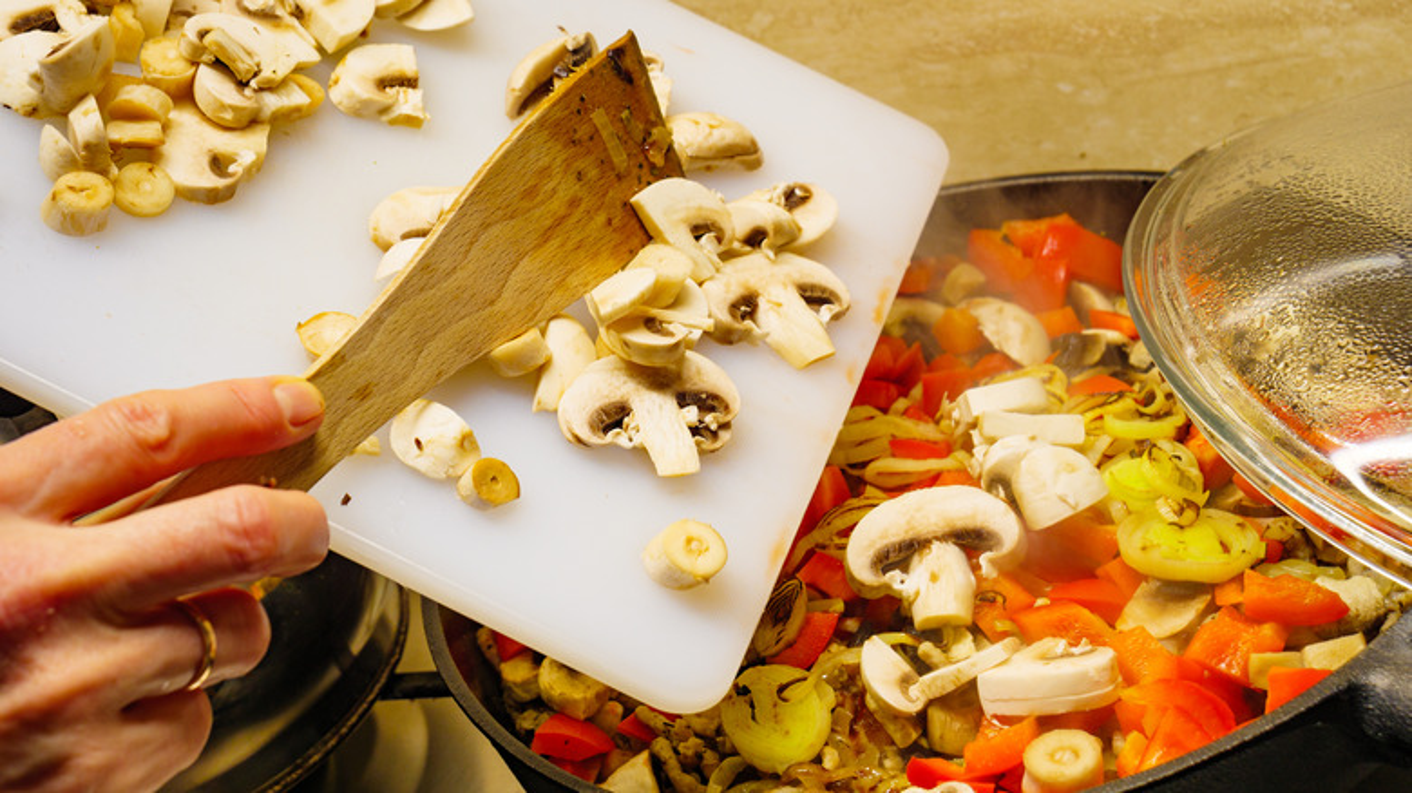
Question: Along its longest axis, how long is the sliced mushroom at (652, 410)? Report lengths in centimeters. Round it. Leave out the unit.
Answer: 5

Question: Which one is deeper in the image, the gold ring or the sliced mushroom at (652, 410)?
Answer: sliced mushroom

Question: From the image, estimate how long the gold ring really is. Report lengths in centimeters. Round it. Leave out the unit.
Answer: 2

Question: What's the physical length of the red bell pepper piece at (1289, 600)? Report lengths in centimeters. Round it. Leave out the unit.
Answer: 3

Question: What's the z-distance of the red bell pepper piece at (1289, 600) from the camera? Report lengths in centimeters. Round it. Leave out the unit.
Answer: 47

